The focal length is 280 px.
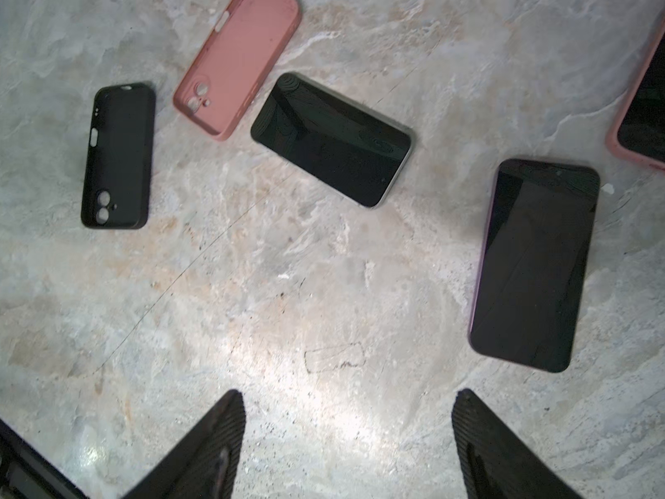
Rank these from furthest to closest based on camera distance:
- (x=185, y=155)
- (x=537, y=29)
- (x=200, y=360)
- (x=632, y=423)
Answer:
1. (x=185, y=155)
2. (x=200, y=360)
3. (x=537, y=29)
4. (x=632, y=423)

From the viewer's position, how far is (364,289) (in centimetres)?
24.6

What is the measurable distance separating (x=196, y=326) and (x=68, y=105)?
302mm

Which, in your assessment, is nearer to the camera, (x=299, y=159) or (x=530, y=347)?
(x=530, y=347)

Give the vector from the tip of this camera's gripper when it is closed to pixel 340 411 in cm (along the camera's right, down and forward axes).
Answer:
(0.4, 8.2, 15.1)

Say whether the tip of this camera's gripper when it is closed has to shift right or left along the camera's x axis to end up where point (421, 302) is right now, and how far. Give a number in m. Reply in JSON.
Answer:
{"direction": "right", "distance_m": 0.072}

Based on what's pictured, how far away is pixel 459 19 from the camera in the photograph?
0.24 metres

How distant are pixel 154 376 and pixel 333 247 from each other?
0.730 feet

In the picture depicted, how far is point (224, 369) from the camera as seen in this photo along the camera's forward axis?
277mm

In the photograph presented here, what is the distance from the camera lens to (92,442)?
0.31 meters

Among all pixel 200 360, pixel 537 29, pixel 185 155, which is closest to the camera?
pixel 537 29

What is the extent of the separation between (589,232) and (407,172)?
140 millimetres

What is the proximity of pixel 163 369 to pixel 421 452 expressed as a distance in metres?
0.26

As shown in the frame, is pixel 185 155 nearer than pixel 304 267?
No

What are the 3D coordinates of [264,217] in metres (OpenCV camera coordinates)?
(-0.064, -0.029, 0.276)

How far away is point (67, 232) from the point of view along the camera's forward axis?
1.114 ft

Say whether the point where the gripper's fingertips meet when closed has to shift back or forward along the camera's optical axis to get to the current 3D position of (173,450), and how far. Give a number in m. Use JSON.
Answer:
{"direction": "back", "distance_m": 0.026}

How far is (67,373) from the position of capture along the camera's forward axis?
1.071ft

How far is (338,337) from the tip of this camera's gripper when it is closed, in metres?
0.16

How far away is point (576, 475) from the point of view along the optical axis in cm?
19.8

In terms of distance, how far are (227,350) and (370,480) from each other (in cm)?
16.6

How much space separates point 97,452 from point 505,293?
0.42 m

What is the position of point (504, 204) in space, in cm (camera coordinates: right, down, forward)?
(13.5, -3.3, 21.2)

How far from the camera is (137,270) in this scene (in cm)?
31.1

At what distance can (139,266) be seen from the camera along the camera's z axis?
12.22 inches

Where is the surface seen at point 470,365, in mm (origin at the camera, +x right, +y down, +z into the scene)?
(111, 87, 221)
